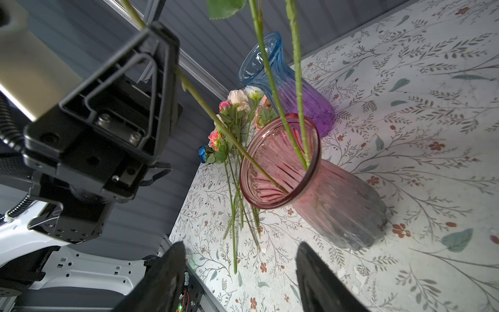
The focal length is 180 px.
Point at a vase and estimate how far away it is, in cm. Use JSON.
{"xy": [342, 207], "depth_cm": 20.2}
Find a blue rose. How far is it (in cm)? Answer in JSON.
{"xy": [201, 152], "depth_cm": 75.3}
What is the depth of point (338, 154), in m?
0.356
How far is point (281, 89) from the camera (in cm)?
32.7
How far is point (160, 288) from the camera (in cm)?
6.8
